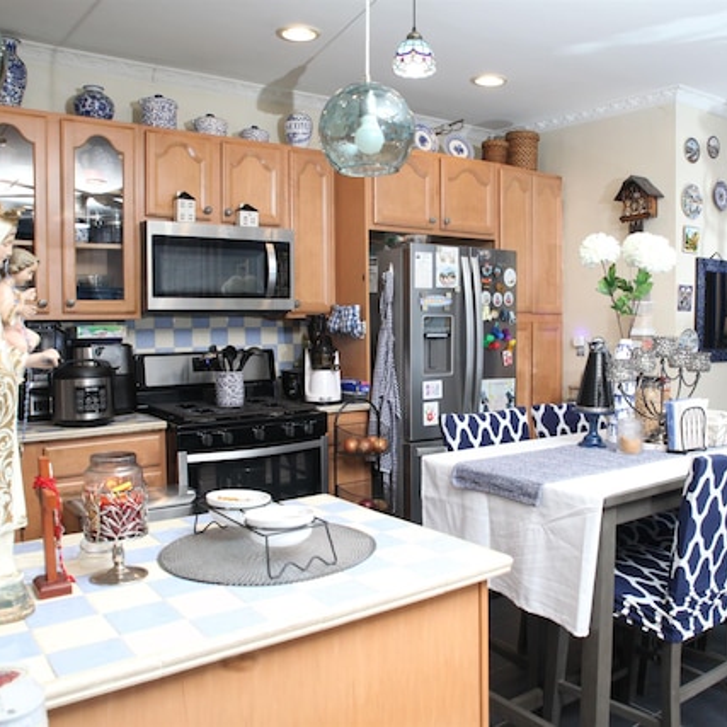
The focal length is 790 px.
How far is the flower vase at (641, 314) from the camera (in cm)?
292.6
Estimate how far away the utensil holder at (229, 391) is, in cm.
370.3
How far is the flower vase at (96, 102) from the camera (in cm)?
351.0
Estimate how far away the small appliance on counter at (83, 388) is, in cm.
320.7
